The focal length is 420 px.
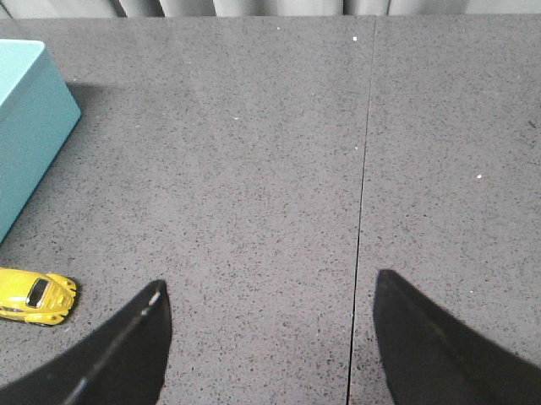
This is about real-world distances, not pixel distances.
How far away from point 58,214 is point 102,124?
0.130 meters

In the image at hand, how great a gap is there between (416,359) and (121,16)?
70.3cm

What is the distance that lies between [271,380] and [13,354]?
0.770 ft

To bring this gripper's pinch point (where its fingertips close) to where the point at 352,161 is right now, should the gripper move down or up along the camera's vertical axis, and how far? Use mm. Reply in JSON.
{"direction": "up", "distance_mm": 65}

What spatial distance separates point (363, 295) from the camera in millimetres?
363

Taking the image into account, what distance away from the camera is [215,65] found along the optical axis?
55.7 cm

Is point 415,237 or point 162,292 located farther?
point 415,237

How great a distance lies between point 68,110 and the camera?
1.646 feet

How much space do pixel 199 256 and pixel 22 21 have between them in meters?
0.541

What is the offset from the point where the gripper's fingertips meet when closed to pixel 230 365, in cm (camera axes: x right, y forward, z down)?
(-3.4, 22.9, 11.1)

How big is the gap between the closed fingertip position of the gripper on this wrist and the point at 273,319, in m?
0.257

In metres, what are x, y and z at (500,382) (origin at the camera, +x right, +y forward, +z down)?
(0.035, 0.063, 0.029)

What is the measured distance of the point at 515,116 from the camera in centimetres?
44.8

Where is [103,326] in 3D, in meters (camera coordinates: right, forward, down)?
(-0.034, 0.087, 0.028)

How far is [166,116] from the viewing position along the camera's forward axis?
1.694ft

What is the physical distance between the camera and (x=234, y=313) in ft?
1.212

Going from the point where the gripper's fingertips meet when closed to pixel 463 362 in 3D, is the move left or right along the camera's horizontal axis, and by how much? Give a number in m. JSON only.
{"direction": "right", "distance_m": 0.030}

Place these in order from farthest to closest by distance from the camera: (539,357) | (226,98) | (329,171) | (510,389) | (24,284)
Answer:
(226,98), (329,171), (24,284), (539,357), (510,389)

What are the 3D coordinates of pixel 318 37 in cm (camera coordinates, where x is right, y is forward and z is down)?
(6.7, 56.1, -20.9)

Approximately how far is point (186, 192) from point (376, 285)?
0.359 m

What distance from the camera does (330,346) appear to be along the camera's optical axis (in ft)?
1.129

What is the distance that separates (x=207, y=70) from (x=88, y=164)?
19.5 centimetres

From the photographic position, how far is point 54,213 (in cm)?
45.6

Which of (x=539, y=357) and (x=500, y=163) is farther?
(x=500, y=163)

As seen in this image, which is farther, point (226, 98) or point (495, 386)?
point (226, 98)

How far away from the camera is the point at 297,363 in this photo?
1.117 ft

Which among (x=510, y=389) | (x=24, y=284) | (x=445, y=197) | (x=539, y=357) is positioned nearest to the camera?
(x=510, y=389)
